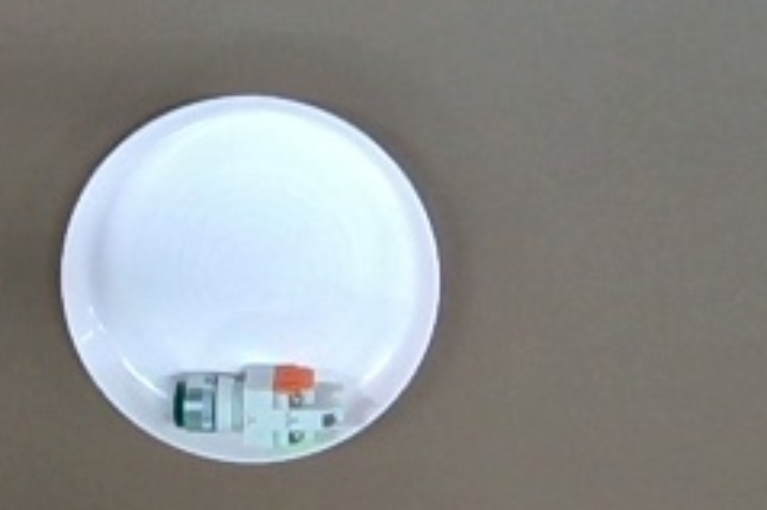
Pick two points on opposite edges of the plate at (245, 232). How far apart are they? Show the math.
Actual span ≈ 18.5 cm
Opposite edges: (62, 280), (438, 280)
Span in the image = 438 - 62 = 376 px
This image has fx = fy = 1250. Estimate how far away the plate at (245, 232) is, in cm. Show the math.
Depth = focal length · actual span / span in the image = 1250 · 18.5 / 376 = 61.5 cm
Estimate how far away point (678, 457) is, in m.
0.63
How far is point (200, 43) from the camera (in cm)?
61.1
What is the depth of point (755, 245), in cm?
61.4
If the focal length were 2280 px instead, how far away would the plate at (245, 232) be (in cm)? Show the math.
Depth = focal length · actual span / span in the image = 2280 · 18.5 / 376 = 112.2 cm
